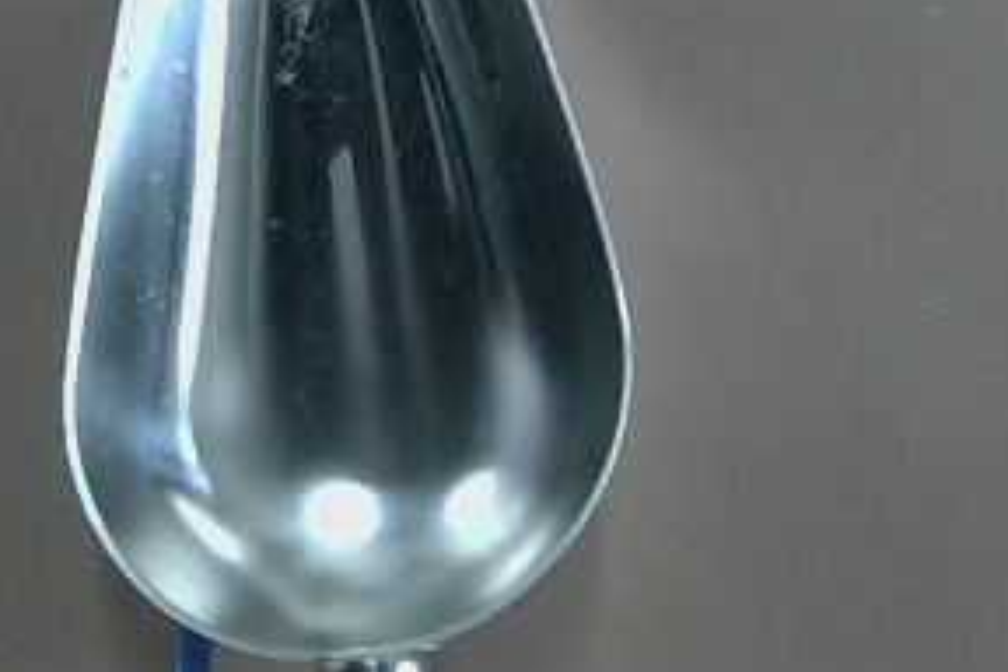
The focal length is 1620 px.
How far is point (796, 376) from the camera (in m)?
0.30
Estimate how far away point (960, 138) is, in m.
0.30
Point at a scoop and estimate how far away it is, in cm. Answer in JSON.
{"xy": [351, 341], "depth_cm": 30.0}
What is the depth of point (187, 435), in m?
0.30
